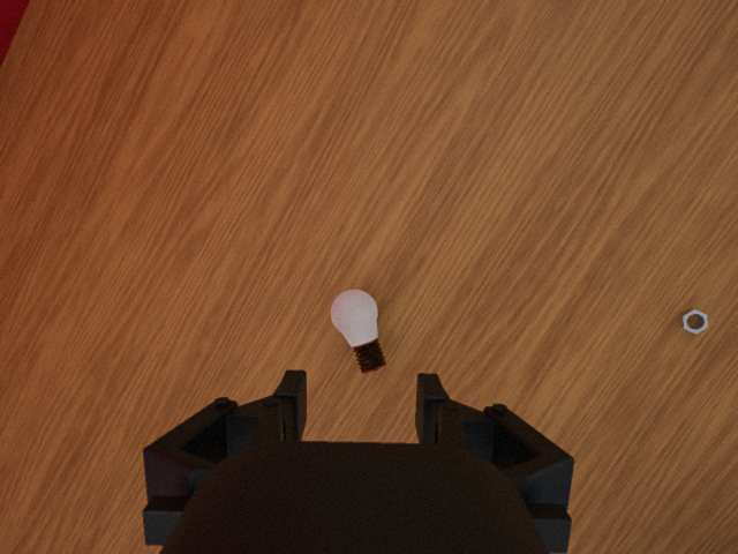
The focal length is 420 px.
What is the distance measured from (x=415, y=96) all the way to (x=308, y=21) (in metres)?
0.068

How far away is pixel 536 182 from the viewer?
0.200 meters

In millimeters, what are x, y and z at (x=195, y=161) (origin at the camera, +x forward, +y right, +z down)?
(229, -94, -63)

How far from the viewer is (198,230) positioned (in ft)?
0.757

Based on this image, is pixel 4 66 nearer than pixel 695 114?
No

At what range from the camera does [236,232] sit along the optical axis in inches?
8.94

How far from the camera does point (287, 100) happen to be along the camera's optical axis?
0.218 meters

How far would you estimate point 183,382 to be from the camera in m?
0.237

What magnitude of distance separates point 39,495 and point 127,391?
93mm

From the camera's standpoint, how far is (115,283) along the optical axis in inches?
9.50

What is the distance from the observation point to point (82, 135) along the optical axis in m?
0.240

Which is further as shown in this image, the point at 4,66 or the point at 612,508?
the point at 4,66

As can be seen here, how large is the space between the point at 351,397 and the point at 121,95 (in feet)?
0.685

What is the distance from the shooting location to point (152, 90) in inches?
9.10

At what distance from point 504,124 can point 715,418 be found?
16.6 centimetres

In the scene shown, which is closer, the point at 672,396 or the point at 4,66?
the point at 672,396

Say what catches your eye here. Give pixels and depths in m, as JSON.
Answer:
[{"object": "bulb", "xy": [359, 327], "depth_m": 0.197}, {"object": "nut", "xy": [699, 324], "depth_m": 0.189}]

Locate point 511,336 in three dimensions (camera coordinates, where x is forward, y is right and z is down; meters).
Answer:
(0.206, 0.070, 0.029)
